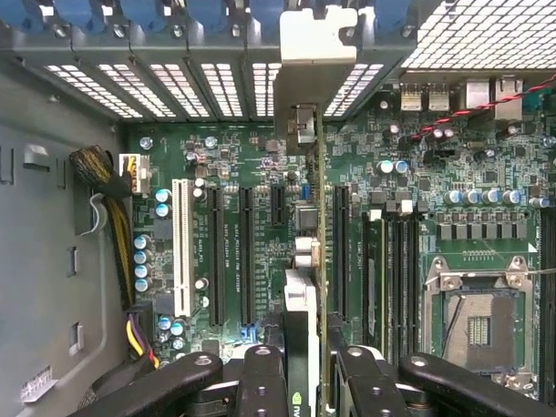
The distance between the lens and point (517, 158) is 0.243 meters.
Point (79, 395) appears at a camera distance of 0.177 meters.
Measured in 3D, the distance from point (79, 395) to point (517, 158) is 0.301 meters.
The 3D distance between point (226, 315) and point (77, 33) comes to 0.176 meters.
Measured from the camera, point (273, 282) is 0.238 meters away.
Depth comparison of point (226, 315) and point (77, 33): the farther is point (226, 315).
Seen from the camera, point (141, 269) lies at a depth of 0.228 meters.
